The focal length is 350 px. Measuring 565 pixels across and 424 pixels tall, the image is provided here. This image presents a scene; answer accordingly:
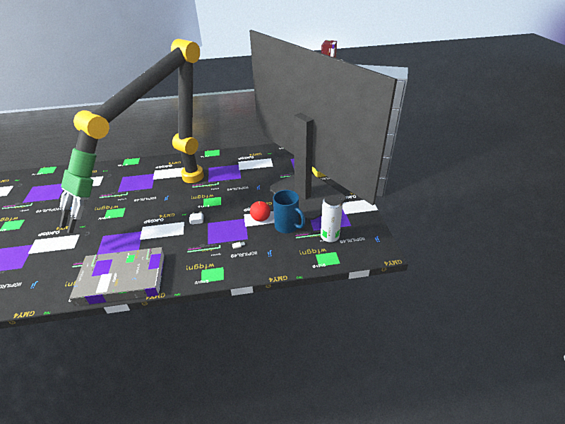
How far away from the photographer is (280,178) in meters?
1.248

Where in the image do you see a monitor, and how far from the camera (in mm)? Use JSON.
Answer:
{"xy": [324, 119], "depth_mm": 936}

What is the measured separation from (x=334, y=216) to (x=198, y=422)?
3.519 ft

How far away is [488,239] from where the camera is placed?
2135mm

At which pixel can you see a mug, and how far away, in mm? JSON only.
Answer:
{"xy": [287, 213], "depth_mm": 985}

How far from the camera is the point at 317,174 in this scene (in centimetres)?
123.1

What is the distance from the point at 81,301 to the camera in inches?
33.71

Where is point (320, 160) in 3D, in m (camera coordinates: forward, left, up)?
(1.027, -0.110, 0.151)

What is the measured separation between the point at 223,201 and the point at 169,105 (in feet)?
1.381

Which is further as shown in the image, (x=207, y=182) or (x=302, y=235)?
(x=207, y=182)

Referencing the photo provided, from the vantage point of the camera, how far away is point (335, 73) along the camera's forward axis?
0.837 metres

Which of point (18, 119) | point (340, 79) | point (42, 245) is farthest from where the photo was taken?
point (18, 119)

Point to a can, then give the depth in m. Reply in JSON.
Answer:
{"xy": [331, 218], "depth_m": 0.940}

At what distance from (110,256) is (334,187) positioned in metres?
0.712

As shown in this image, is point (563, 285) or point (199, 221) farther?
point (563, 285)

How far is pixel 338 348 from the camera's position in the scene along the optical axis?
1641 millimetres

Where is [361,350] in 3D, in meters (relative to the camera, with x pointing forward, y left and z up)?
(1.627, -0.362, -0.638)

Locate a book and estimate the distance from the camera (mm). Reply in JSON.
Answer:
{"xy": [119, 276], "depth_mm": 890}

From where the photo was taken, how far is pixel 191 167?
121.3 centimetres

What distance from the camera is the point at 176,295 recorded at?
87.9cm

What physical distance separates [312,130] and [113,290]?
66.1 cm
